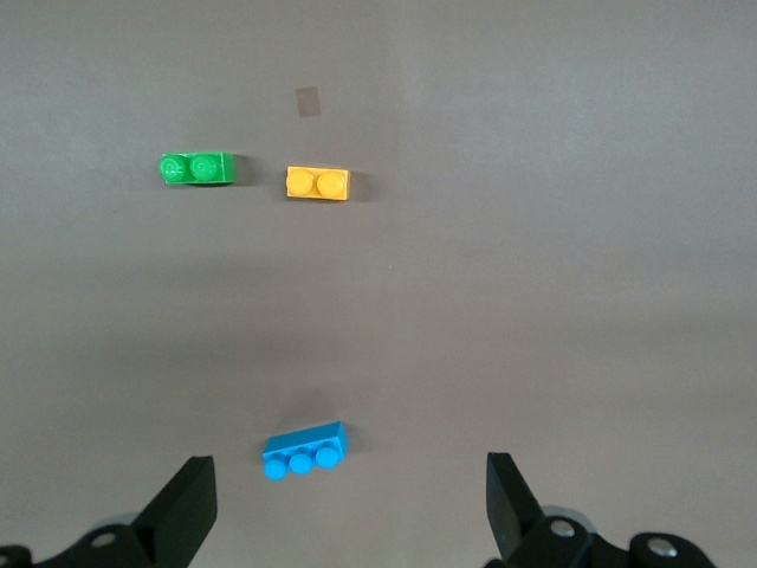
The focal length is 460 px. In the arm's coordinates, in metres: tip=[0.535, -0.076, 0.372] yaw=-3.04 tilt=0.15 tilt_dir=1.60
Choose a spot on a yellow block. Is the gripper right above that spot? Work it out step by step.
Yellow block: pixel (305, 182)
Spot straight below the gripper: (376, 266)
Gap right in the picture ≈ -0.068 m
Gap up in the picture ≈ 0.097 m
Picture right, in the arm's axes = (cos(yaw), sin(yaw)) = (cos(-3.04), sin(-3.04)) = (-0.995, -0.101)
Picture up, in the arm's axes = (-sin(yaw), cos(yaw)) = (0.101, -0.995)
Move = gap right × picture right + gap up × picture up = -0.068 × (-0.995, -0.101) + 0.097 × (0.101, -0.995) = (0.077, -0.090) m
Target = tip + move = (0.535, -0.076) + (0.077, -0.090) = (0.612, -0.166) m
Distance to move = √(0.077² + (-0.090)²) = 0.118 m
Lined up (within 0.02 m)? 0.118 ≥ 0.02, so no
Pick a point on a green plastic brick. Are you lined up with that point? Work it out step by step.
Green plastic brick: pixel (204, 166)
Spot straight below the gripper: (376, 266)
Gap right in the picture ≈ -0.168 m
Gap up in the picture ≈ 0.116 m
Picture right, in the arm's axes = (cos(yaw), sin(yaw)) = (cos(-3.04), sin(-3.04)) = (-0.995, -0.101)
Picture up, in the arm's axes = (-sin(yaw), cos(yaw)) = (0.101, -0.995)
Move = gap right × picture right + gap up × picture up = -0.168 × (-0.995, -0.101) + 0.116 × (0.101, -0.995) = (0.179, -0.098) m
Target = tip + move = (0.535, -0.076) + (0.179, -0.098) = (0.714, -0.174) m
Distance to move = √(0.179² + (-0.098)²) = 0.204 m
Lined up (within 0.02 m)? 0.204 ≥ 0.02, so no
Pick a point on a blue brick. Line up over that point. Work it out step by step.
Blue brick: pixel (322, 444)
Spot straight below the gripper: (376, 266)
Gap right in the picture ≈ -0.067 m
Gap up in the picture ≈ -0.206 m
Picture right, in the arm's axes = (cos(yaw), sin(yaw)) = (cos(-3.04), sin(-3.04)) = (-0.995, -0.101)
Picture up, in the arm's axes = (-sin(yaw), cos(yaw)) = (0.101, -0.995)
Move = gap right × picture right + gap up × picture up = -0.067 × (-0.995, -0.101) + (-0.206) × (0.101, -0.995) = (0.046, 0.212) m
Target = tip + move = (0.535, -0.076) + (0.046, 0.212) = (0.581, 0.136) m
Distance to move = √(0.046² + 0.212²) = 0.217 m
Already lined up (within 0.02 m)? 0.217 ≥ 0.02, so no
